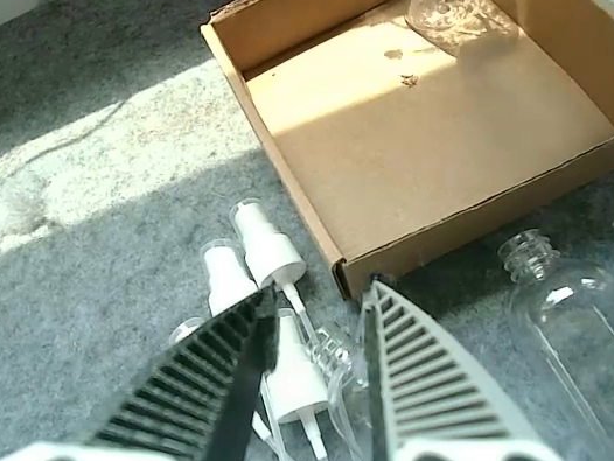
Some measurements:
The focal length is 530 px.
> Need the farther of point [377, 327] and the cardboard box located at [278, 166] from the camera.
The cardboard box located at [278, 166].
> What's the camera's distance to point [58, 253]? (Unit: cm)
Approx. 26.9 centimetres.
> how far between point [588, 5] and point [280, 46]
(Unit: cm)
Approx. 14.7 centimetres.
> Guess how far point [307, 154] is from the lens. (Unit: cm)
Approx. 26.3 centimetres.
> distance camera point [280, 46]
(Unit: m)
Approx. 0.288 metres.
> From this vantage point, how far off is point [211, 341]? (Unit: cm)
Approx. 11.2 centimetres.
